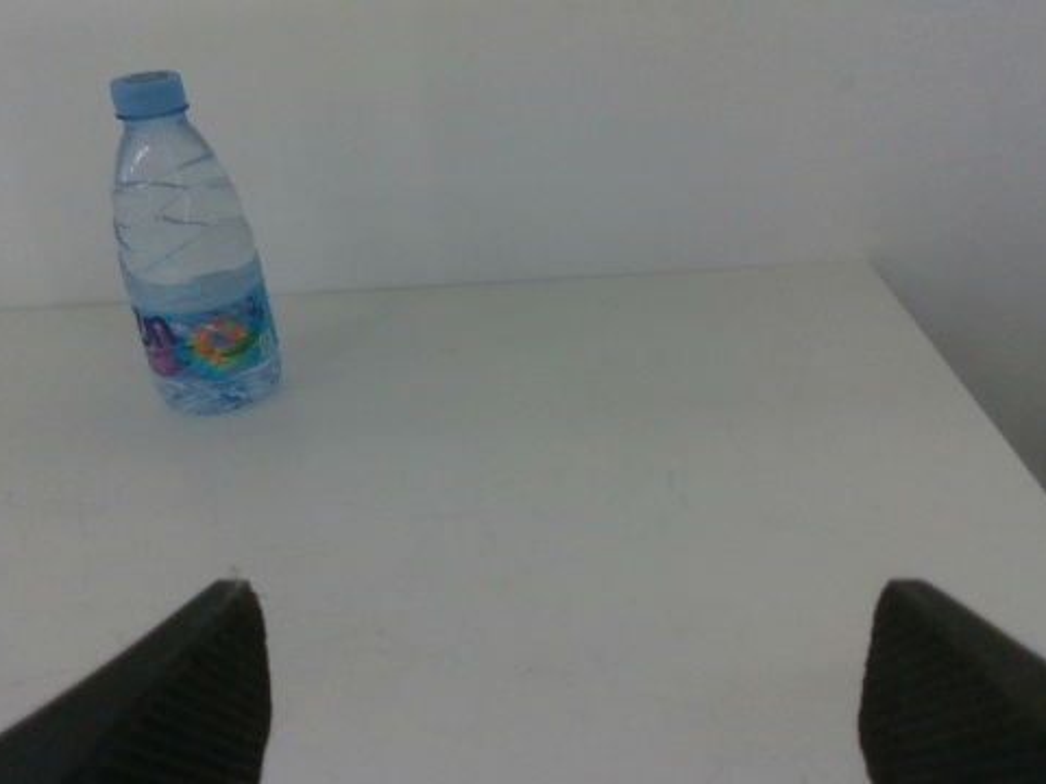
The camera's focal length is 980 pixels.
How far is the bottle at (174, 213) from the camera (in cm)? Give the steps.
Real size ≈ 16.7 cm
Opposite edges: (133, 75), (232, 407)
Size in pixels = √((232 - 133)² + (407 - 75)²) = 346 px
Depth = focal length × real size / size in pixels = 980 × 16.7 / 346 = 47.3 cm
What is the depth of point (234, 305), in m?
0.495
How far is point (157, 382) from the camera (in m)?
0.516
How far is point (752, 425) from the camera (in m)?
0.479
